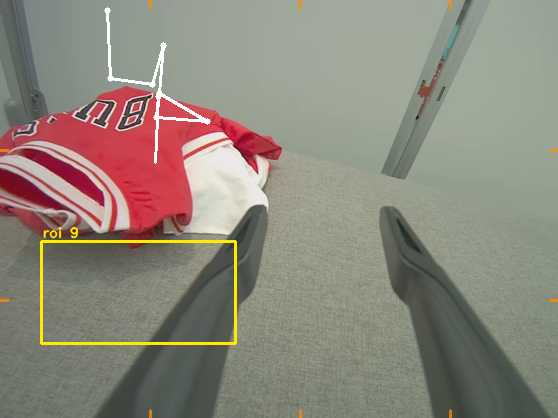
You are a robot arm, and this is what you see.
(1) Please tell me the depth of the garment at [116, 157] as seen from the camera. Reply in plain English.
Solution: Roughly 0.25 m.
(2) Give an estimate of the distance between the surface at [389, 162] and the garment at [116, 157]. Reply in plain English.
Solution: Straight line: 0.67 m.
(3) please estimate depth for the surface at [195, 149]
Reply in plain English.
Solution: The camera is 0.30 m from the surface at [195, 149].
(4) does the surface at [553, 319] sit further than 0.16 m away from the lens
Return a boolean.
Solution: true
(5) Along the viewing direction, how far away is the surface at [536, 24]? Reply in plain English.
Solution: Depth: 0.51 m.
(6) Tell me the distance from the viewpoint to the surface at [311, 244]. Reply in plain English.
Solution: About 0.28 m.
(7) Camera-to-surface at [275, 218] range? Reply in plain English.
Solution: I'd estimate 0.30 m.
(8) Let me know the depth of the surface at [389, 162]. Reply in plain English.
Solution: Approximately 0.75 m.
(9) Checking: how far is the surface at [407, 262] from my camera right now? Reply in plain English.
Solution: Close to 0.08 m.
